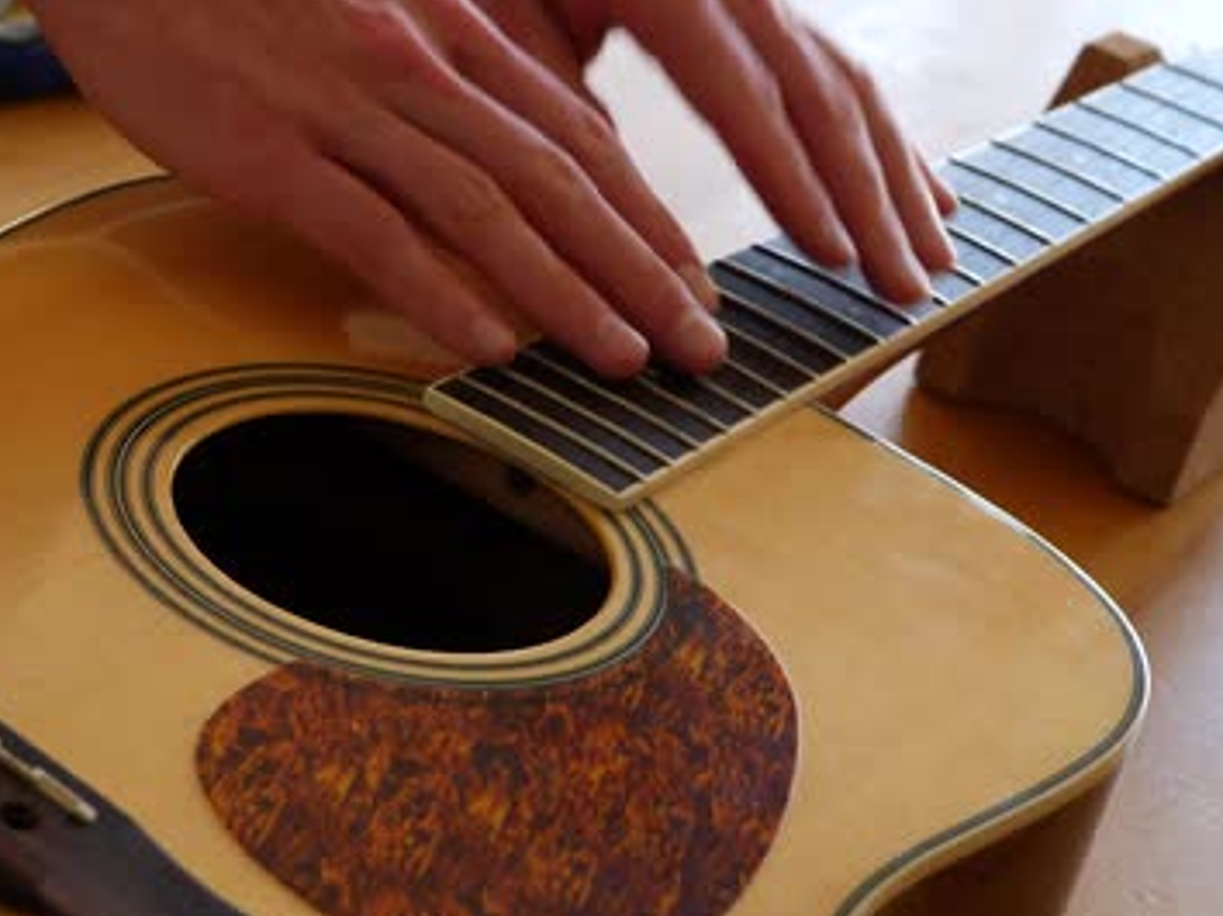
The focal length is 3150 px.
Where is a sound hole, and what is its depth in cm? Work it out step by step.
Pixel: (388, 534)
Opposite edges: (177, 475), (606, 592)
Size in pixels = sqrt((606 - 177)^2 + (592 - 475)^2) = 445 px
Physical size ≈ 10.7 cm
Distance = focal length * physical size / size in pixels = 3150 * 10.7 / 445 = 75.7 cm
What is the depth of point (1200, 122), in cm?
82.5
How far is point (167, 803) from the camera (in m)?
0.622
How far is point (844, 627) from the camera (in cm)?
67.8
